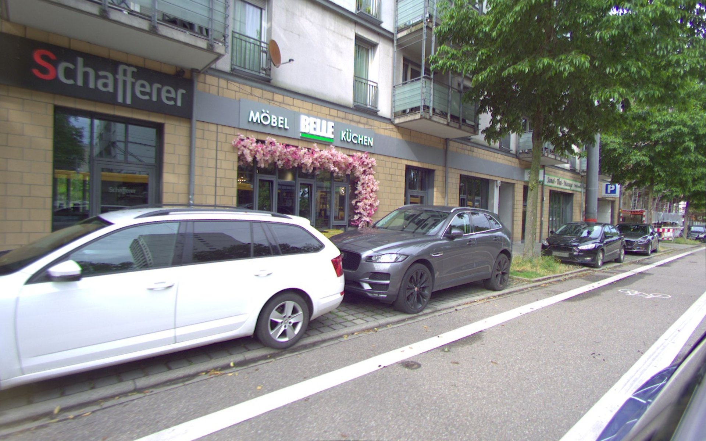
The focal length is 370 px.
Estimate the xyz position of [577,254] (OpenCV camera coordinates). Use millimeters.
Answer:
(7372, 1179, 11715)

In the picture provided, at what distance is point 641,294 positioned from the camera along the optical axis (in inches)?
298

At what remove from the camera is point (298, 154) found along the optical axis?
987 centimetres

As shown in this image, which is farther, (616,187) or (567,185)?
(616,187)

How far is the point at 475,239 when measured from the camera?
6.72 meters

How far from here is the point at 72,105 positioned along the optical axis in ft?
21.9

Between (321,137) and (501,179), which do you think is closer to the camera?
(321,137)

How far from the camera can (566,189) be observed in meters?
22.4

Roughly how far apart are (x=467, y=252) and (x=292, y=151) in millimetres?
5321

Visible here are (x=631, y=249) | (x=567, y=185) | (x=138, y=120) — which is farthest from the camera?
(x=567, y=185)

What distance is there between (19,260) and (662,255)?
22099mm

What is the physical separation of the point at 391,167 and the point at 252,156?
16.0 ft

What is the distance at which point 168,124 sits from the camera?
7.72 meters

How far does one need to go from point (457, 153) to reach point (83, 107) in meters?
12.2

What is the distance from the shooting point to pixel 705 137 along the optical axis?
18.4 m

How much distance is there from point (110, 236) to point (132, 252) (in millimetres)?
1380

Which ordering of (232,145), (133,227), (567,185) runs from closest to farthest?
(133,227) → (232,145) → (567,185)

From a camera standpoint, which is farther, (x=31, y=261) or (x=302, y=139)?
(x=302, y=139)

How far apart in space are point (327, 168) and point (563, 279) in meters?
6.90

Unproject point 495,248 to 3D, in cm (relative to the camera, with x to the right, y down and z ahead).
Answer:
(291, 61, 722)

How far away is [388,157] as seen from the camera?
12.1m

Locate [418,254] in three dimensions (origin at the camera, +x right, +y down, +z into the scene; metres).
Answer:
(1.07, 0.56, 5.55)

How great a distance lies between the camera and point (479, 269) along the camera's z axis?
22.2 ft
